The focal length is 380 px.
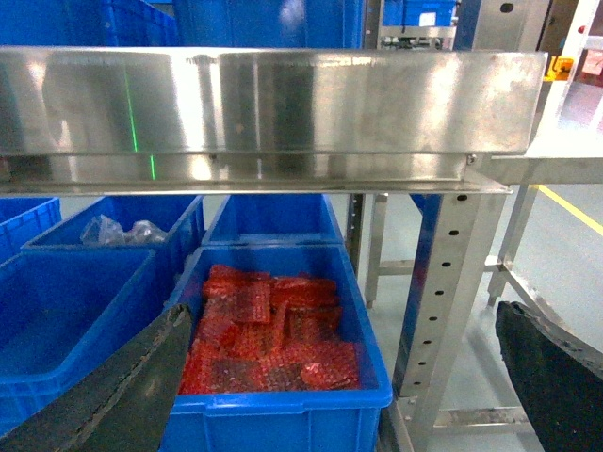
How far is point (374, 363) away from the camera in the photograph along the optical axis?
532 millimetres

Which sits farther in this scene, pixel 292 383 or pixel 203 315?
pixel 203 315

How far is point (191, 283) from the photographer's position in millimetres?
763

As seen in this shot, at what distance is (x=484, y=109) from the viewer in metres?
0.263

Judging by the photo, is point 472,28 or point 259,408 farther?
point 259,408

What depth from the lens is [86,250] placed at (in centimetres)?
87.8

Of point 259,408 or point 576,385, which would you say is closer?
point 576,385

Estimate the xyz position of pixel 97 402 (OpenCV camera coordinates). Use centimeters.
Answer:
(-3.7, 2.9, 6.6)

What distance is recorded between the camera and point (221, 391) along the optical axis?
55.8cm

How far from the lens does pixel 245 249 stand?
890 millimetres

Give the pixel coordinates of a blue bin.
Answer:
(57, 311)

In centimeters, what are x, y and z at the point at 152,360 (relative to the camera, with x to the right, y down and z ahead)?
(-3.2, 2.6, 7.8)

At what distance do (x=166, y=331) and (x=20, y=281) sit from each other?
38.96 inches

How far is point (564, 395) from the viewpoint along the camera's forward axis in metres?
0.078

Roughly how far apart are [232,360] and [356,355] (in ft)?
0.686

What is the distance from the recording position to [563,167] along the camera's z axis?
1.510 ft

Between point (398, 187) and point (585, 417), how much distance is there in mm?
232

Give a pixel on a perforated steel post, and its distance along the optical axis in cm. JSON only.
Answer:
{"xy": [443, 282], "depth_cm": 52.1}

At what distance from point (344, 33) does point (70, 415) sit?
28.64 inches
